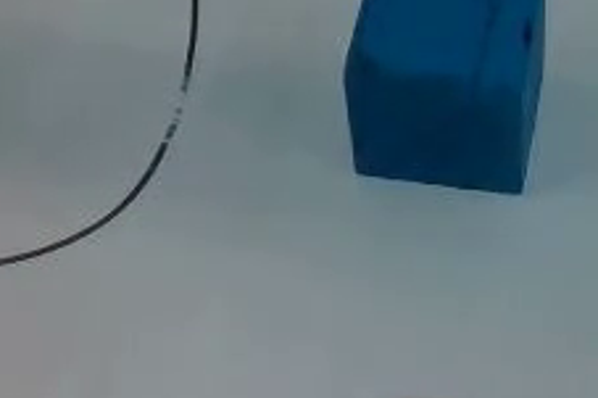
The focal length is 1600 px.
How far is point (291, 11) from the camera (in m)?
0.52
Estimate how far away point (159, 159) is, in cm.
47.8
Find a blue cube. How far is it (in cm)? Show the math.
Pixel: (446, 48)
Opposite edges: (349, 55), (540, 77)
Apparent size = √((540 − 349)² + (77 − 55)²) = 192 px
Physical size ≈ 5.3 cm
Depth = focal length × physical size ÷ apparent size = 1600 × 5.3 ÷ 192 = 44.2 cm
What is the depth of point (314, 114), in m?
0.49
